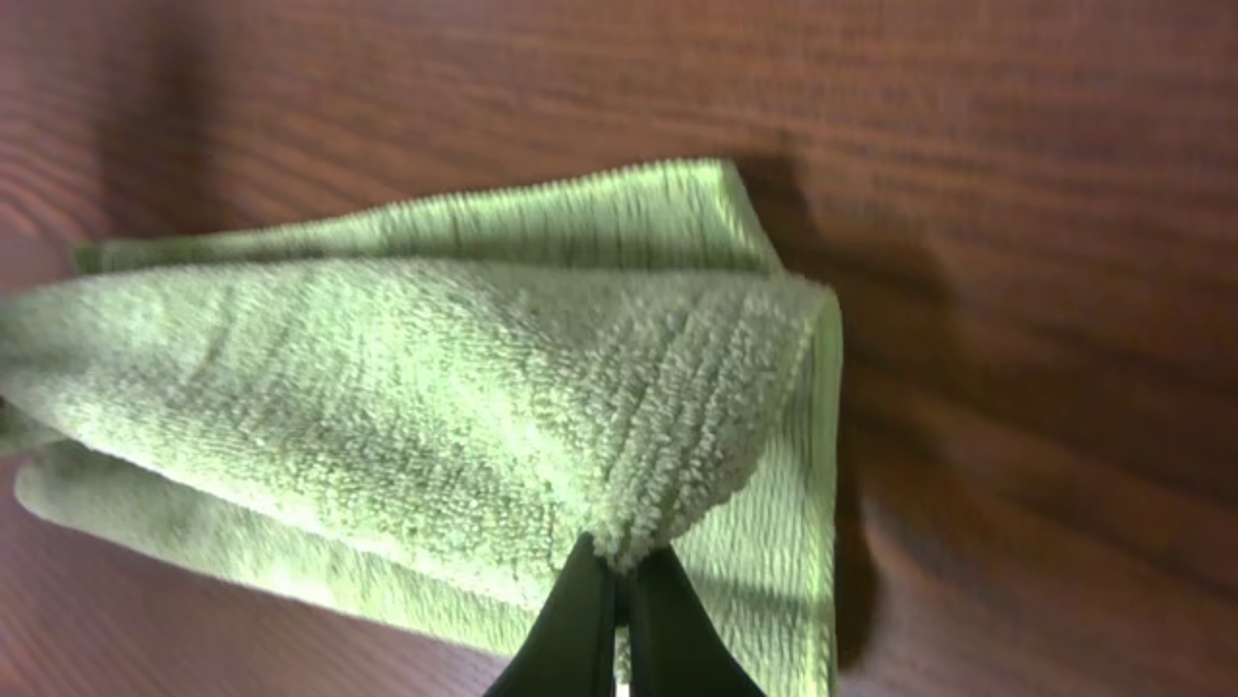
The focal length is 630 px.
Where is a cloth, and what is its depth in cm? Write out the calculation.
Position in the image: (341, 407)
Edges: (413, 630), (424, 201)
Size in the image = sqrt((424 - 413)^2 + (630 - 201)^2) = 429 px
Actual size: about 11.9 cm
Depth = focal length * actual size / size in the image = 630 * 11.9 / 429 = 17.5 cm
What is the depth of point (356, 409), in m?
0.160
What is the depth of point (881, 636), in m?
0.125
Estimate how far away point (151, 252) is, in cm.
24.9
